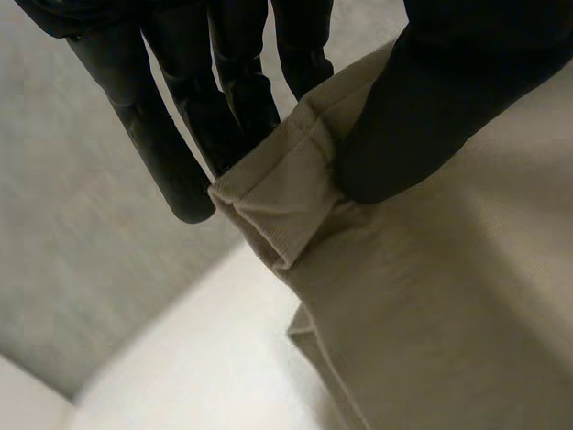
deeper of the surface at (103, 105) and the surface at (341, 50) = surface at (341, 50)
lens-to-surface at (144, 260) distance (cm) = 63
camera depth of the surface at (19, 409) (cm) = 50
